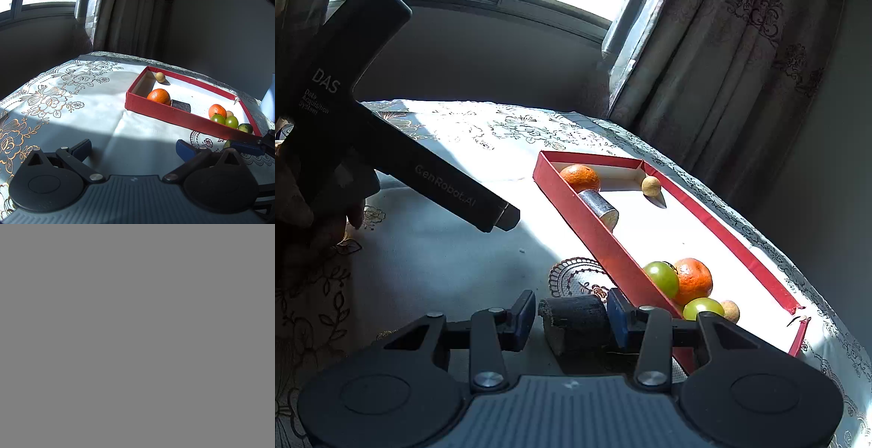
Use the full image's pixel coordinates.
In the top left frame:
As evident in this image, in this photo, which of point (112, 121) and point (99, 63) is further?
point (99, 63)

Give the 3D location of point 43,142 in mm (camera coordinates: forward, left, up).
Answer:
(137, 123, -45)

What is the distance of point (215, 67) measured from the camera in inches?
40.76

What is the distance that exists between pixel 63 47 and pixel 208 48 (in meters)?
1.223

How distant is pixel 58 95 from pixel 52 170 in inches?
8.39

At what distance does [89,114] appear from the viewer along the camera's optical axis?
20.1cm

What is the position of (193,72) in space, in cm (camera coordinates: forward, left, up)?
(53.8, -27.9, 16.9)

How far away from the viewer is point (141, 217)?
0.114 feet

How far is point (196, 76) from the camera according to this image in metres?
0.498

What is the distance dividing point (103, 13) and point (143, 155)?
0.673 metres

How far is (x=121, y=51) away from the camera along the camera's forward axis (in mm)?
731

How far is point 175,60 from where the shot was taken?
3.915 ft

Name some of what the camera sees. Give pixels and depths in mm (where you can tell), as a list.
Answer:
- green fruit [245,128]
- red tray [181,115]: 199 mm
- floral tablecloth [68,103]: 215 mm

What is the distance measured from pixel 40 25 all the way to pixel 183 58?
1228 millimetres

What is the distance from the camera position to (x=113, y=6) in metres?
0.525

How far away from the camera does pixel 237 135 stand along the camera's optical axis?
0.602 feet

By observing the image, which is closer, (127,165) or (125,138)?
(127,165)

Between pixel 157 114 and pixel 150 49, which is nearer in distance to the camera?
pixel 157 114
